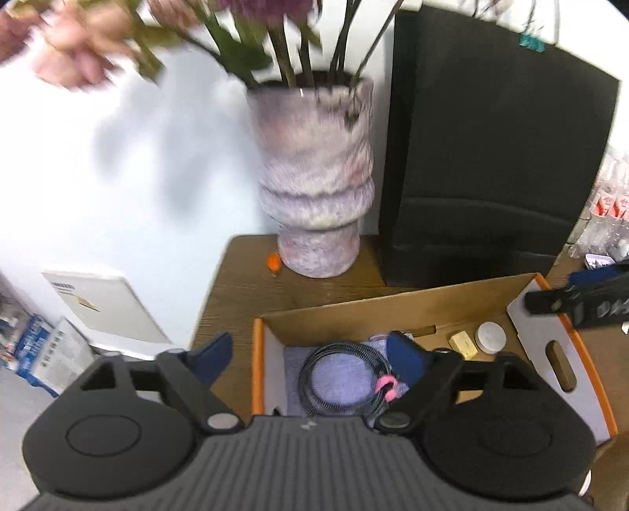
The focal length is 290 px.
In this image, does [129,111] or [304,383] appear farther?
[129,111]

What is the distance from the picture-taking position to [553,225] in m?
0.276

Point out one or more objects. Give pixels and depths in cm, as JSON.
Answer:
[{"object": "mottled pink ceramic vase", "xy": [315, 177], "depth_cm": 26.7}, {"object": "lilac cloth", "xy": [342, 375], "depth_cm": 28.2}, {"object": "orange-edged cardboard box", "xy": [397, 305], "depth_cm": 28.2}, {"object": "brown wooden table", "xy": [240, 287], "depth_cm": 38.8}]

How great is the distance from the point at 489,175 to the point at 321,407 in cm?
29.5

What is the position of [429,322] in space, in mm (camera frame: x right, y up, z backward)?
(136, -68, -312)

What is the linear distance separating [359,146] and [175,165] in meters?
0.303

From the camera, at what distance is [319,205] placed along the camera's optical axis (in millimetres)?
291

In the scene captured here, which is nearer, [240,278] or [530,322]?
[530,322]

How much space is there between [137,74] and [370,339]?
47.4cm

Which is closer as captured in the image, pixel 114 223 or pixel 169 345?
pixel 114 223

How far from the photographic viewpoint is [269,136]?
0.821 ft

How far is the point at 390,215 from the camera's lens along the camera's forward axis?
348 mm

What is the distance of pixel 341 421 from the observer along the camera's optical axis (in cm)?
6.0

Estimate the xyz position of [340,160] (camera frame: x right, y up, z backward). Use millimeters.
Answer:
(28, 95, -260)

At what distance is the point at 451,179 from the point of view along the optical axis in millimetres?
272

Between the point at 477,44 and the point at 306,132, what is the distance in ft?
0.608

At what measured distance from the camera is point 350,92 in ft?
0.710

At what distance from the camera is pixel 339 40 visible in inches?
7.01
